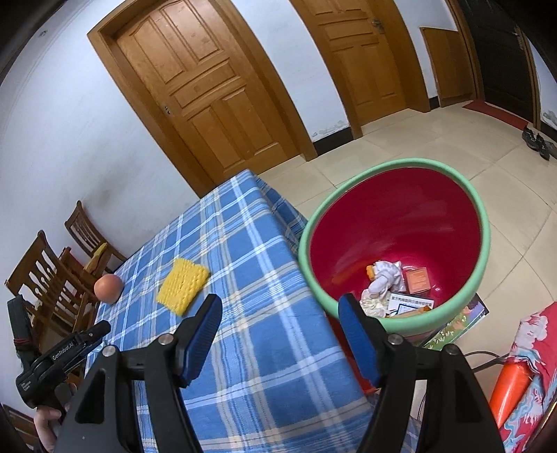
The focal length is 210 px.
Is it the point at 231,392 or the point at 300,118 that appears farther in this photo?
the point at 300,118

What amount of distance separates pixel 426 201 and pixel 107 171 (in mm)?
1916

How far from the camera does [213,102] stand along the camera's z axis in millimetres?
1340

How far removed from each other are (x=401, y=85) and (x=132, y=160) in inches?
98.46

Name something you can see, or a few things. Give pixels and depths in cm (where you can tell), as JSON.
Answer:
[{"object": "red patterned cloth", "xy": [532, 365]}, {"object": "sponge", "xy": [183, 284], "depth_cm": 26.6}]

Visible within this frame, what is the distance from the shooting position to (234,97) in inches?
52.91

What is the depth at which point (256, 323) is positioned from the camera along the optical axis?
0.19 m

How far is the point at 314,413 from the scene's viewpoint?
4.57 inches

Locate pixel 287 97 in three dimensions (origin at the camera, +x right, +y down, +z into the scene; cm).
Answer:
(5.2, -100.6, 123.6)

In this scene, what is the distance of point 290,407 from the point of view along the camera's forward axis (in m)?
0.13

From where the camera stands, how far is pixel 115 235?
155.8cm

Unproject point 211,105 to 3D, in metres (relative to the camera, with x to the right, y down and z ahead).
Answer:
(-0.528, -1.064, 1.352)

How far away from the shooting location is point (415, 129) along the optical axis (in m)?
1.28

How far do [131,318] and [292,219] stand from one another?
430 mm

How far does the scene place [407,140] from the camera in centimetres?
123.4

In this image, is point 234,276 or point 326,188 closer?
point 234,276

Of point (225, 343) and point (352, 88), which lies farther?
point (352, 88)

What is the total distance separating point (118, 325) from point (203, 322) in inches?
14.86
